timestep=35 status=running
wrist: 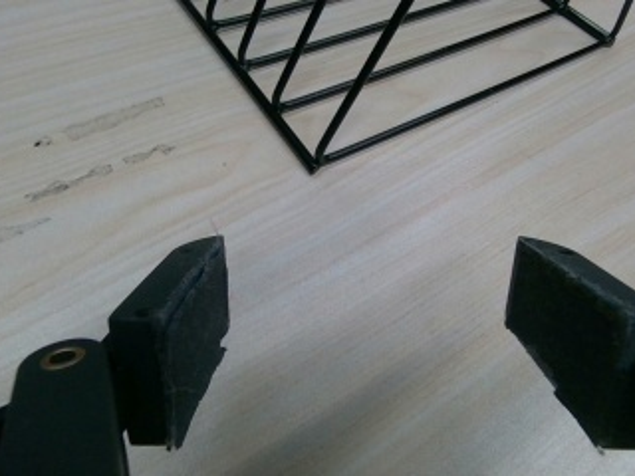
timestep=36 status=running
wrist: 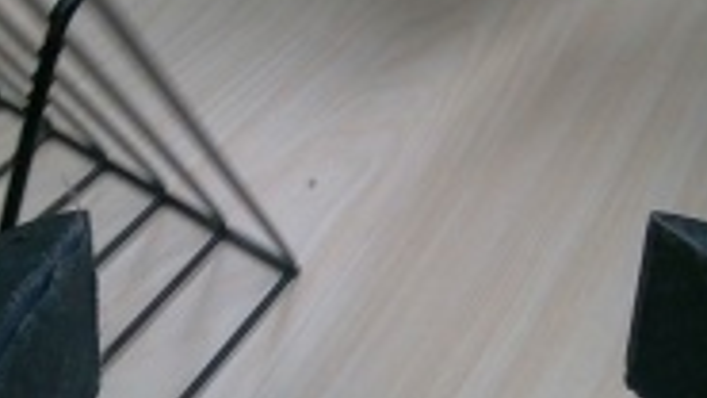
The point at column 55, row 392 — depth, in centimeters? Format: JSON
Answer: {"result_cm": 8.2}
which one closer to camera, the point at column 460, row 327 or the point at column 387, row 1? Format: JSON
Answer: {"result": "point at column 460, row 327"}
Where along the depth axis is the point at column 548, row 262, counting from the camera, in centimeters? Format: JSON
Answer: {"result_cm": 34.6}
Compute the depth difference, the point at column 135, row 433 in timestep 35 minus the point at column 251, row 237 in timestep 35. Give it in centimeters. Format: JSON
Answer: {"result_cm": -8.0}
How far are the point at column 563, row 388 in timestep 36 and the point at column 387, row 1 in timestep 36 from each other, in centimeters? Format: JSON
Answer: {"result_cm": 23.7}
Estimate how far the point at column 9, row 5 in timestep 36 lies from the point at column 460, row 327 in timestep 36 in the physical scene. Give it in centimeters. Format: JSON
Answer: {"result_cm": 27.7}
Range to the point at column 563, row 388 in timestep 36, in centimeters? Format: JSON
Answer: {"result_cm": 30.7}
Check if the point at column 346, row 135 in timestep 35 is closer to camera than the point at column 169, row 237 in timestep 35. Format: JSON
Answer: {"result": false}
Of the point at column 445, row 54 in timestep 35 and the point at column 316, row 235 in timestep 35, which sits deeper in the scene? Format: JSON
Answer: {"result": "point at column 445, row 54 in timestep 35"}
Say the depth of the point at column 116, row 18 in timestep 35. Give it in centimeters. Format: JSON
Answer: {"result_cm": 20.8}
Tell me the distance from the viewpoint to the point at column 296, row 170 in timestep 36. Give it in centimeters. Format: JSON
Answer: {"result_cm": 36.2}
